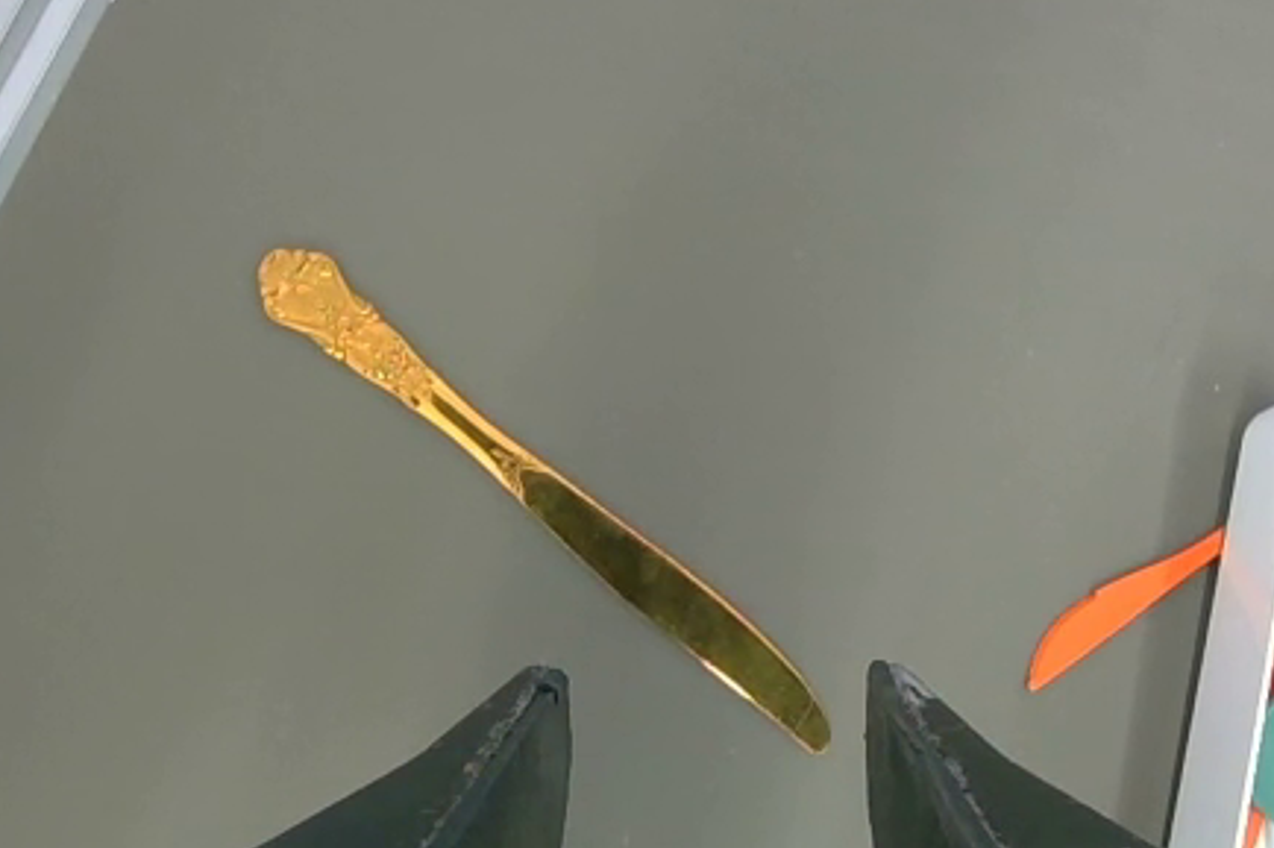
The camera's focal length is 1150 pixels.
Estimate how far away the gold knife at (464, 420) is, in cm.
35.8
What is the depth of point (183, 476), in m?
0.342
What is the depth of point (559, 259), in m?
0.367
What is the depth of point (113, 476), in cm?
34.0
